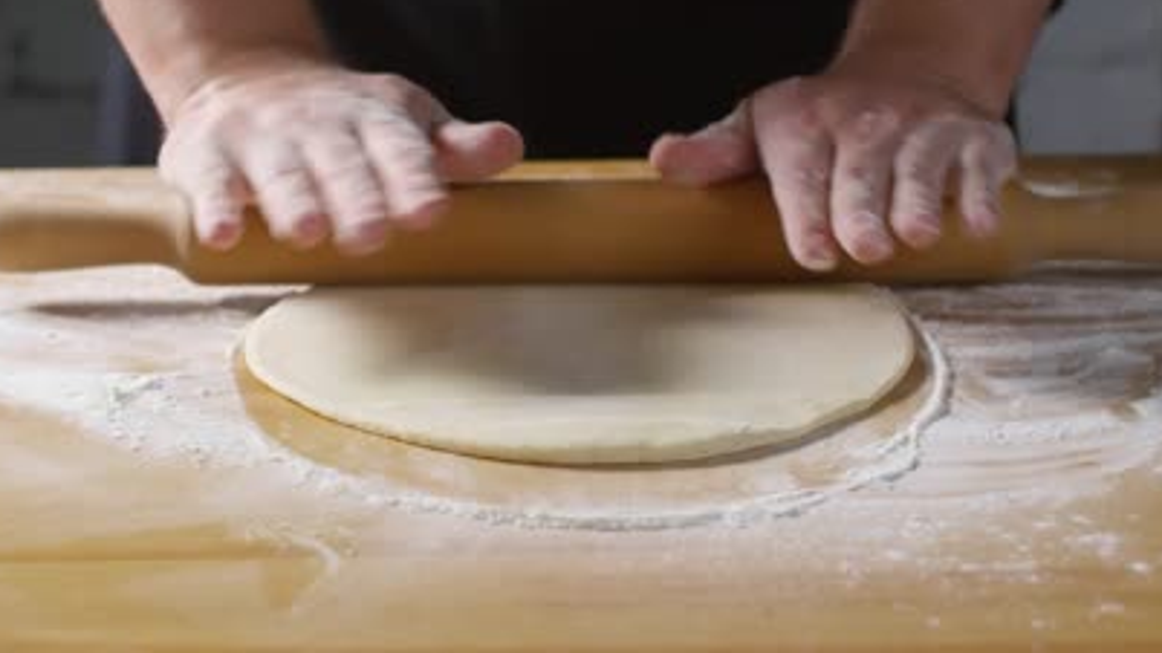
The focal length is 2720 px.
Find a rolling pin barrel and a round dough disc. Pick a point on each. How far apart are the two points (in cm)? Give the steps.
Rolling pin barrel: pixel (622, 241), depth ≈ 94.0 cm
Round dough disc: pixel (588, 368), depth ≈ 88.2 cm
Difference in the image plane ≈ 4.4 cm
Depth difference = 94.0 - 88.2 = 5.8 cm
Distance = √(difference in the image plane² + depth difference²) = √(4.4² + 5.8²) = 7.3 cm
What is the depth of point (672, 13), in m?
1.12
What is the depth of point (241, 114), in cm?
95.2
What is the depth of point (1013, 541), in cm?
78.6
